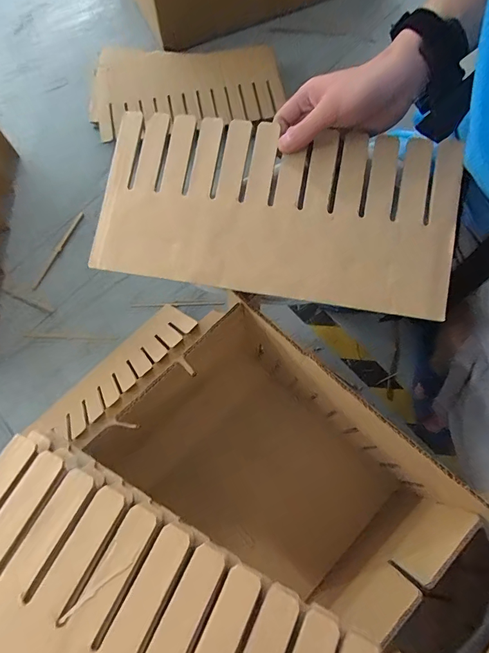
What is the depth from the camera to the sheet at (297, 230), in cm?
36.9
